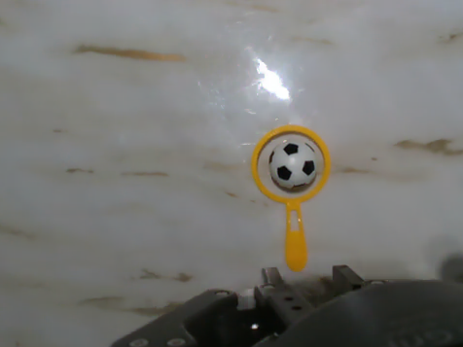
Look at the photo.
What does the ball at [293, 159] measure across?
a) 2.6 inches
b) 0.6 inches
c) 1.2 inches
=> c) 1.2 inches
